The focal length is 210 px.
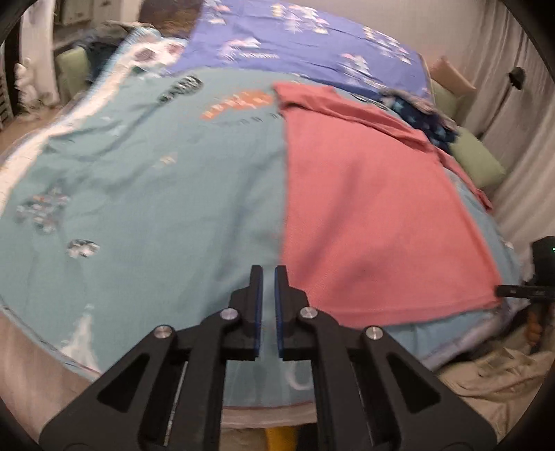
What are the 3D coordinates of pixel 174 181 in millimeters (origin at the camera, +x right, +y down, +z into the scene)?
(-118, -48, 248)

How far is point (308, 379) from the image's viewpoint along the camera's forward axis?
4.31 inches

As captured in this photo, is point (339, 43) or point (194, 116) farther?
point (339, 43)

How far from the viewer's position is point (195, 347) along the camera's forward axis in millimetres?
58

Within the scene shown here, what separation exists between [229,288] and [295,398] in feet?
0.308

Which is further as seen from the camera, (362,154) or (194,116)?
(194,116)

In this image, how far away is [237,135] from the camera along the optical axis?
0.957 ft

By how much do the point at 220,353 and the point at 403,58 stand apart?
163.8 centimetres

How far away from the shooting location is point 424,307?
5.65 inches

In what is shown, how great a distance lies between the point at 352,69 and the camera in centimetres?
81.7

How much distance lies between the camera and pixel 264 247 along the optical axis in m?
0.171

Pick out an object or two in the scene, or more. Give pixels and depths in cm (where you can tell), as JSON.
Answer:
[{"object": "purple patterned sheet", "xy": [305, 45], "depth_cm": 81.8}, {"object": "teal blanket", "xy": [156, 194], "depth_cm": 24.1}, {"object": "green pillow", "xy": [478, 160]}, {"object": "salmon-pink shirt", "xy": [375, 207], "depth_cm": 20.6}]

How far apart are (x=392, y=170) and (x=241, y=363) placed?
0.294m

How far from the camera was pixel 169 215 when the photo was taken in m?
0.209

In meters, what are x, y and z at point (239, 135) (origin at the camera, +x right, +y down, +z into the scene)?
(-0.043, -0.119, 0.289)

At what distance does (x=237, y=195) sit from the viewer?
21.1 centimetres

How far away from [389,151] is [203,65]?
804mm

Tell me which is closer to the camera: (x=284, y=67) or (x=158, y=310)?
(x=158, y=310)
